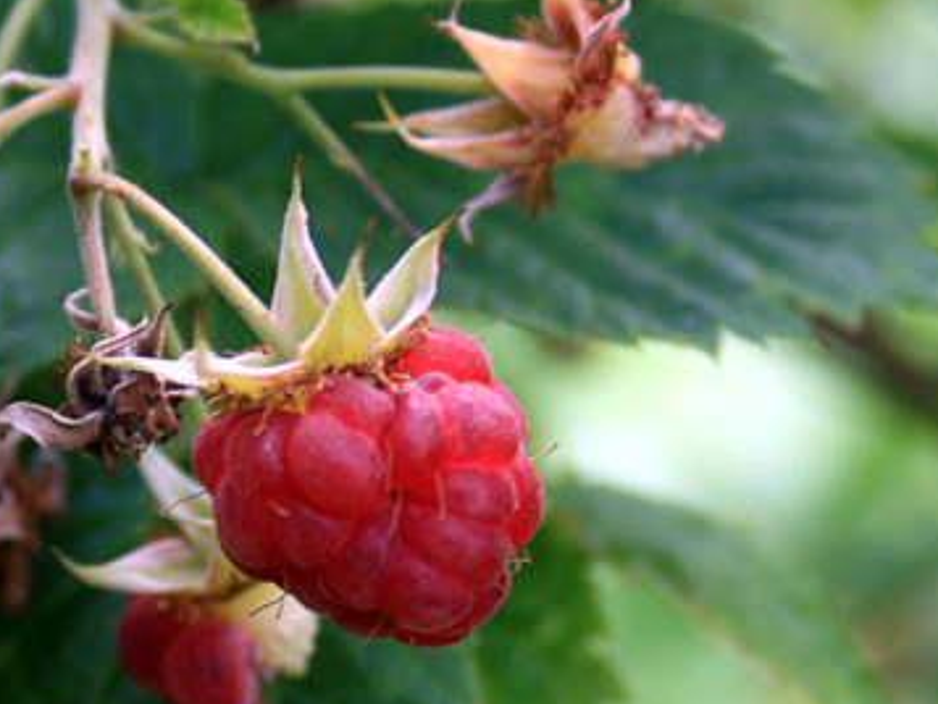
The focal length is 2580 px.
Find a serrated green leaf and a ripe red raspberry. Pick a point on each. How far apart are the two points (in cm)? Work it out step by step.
Serrated green leaf: at (187, 153), depth ≈ 18.4 cm
Ripe red raspberry: at (382, 492), depth ≈ 13.3 cm
Difference across the image ≈ 2.7 cm
Depth difference = 18.4 − 13.3 = 5.1 cm
Distance = √(difference across the image² + depth difference²) = √(2.7² + 5.1²) = 5.8 cm
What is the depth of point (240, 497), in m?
0.133
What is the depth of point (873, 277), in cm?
17.4
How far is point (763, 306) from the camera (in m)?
0.172
